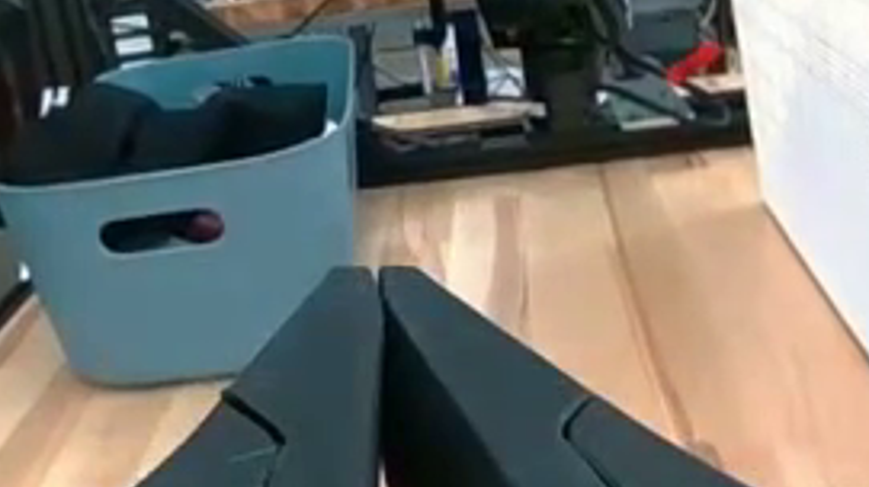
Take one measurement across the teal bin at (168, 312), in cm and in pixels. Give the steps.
Actual span ≈ 16.7 cm
Edge pixels: (17, 246), (352, 192)
Apparent span = √((352 − 17)² + (246 − 192)²) = 339 px
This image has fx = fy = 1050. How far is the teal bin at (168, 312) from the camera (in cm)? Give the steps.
Distance = focal length × actual span ÷ apparent span = 1050 × 16.7 ÷ 339 = 51.7 cm
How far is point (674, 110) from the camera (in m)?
0.734
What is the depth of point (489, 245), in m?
0.641
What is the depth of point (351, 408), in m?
0.074
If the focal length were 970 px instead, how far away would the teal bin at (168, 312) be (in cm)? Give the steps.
Distance = focal length × actual span ÷ apparent span = 970 × 16.7 ÷ 339 = 47.8 cm
